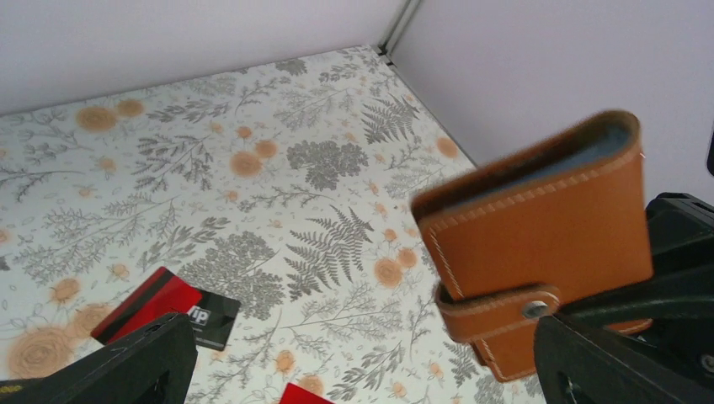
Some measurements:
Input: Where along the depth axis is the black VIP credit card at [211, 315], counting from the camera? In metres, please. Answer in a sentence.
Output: The camera is separated from the black VIP credit card at [211, 315] by 0.379 metres.
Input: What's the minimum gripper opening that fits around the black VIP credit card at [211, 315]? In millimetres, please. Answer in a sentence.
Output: Edge to edge, the black VIP credit card at [211, 315] spans 47 millimetres.
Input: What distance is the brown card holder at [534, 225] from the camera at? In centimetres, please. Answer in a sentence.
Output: The brown card holder at [534, 225] is at a depth of 11.6 centimetres.
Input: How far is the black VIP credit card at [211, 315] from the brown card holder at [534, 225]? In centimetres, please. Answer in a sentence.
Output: The vector from the black VIP credit card at [211, 315] to the brown card holder at [534, 225] has a length of 35.5 centimetres.
